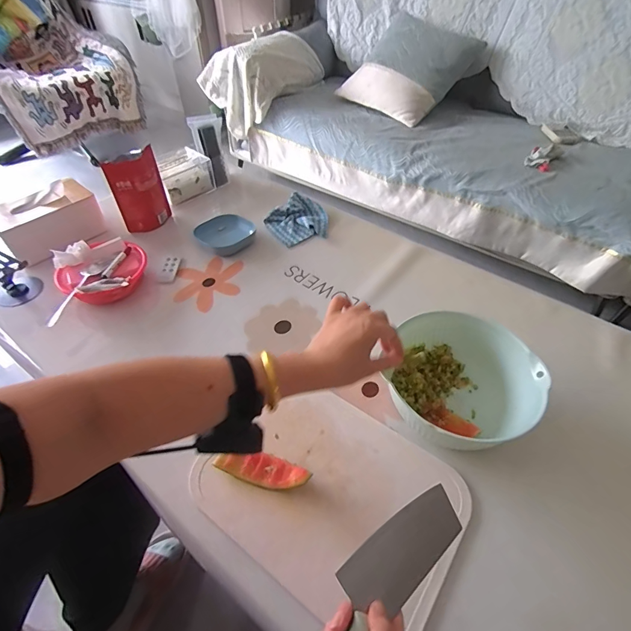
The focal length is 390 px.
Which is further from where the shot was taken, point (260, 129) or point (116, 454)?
point (260, 129)

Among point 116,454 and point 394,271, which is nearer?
point 116,454

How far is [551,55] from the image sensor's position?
1.457 meters

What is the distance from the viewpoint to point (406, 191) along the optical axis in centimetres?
146.3

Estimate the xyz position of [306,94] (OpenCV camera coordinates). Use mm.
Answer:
(-45, -1070, 1872)

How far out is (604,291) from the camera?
122.9 centimetres

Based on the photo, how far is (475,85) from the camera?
163.7 cm

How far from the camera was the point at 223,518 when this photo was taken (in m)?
0.511

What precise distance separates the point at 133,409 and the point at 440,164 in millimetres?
1324

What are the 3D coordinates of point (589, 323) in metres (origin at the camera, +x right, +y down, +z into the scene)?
(0.553, 0.015, 0.780)

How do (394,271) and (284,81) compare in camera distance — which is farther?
(284,81)

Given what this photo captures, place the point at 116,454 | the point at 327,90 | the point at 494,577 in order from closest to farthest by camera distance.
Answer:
the point at 116,454 → the point at 494,577 → the point at 327,90

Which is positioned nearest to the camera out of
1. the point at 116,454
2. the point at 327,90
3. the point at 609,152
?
the point at 116,454

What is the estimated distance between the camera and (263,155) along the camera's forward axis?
1.813 m

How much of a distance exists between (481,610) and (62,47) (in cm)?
297.4

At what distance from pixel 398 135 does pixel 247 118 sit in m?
0.681

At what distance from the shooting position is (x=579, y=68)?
1.415m

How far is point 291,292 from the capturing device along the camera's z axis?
32.94 inches

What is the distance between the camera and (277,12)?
201.4 centimetres

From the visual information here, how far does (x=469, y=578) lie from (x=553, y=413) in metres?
0.343

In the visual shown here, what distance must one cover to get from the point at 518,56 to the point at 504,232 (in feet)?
2.562

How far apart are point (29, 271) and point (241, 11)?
6.338ft

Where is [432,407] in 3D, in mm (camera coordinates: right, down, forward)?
(181, 143, 598)
